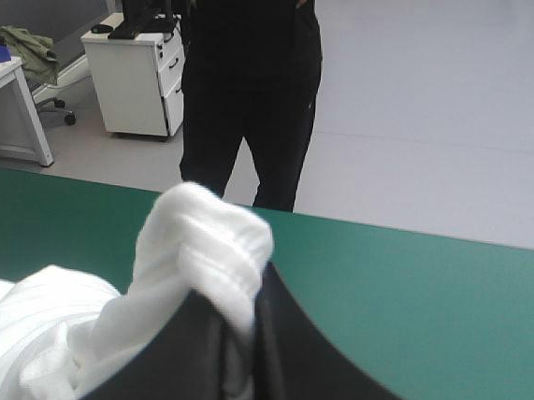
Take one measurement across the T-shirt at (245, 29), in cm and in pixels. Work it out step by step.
Actual size ~ 31.1 cm
Endpoints: (192, 29), (319, 29)
Size in the image = 319 - 192 = 127 px
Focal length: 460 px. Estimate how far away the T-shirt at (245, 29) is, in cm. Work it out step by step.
Depth = focal length * actual size / size in the image = 460 * 31.1 / 127 = 112.6 cm
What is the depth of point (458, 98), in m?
2.780
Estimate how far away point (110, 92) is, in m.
2.582
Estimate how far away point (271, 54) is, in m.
1.106
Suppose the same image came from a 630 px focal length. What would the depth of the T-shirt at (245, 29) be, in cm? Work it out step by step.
Depth = focal length * actual size / size in the image = 630 * 31.1 / 127 = 154.3 cm
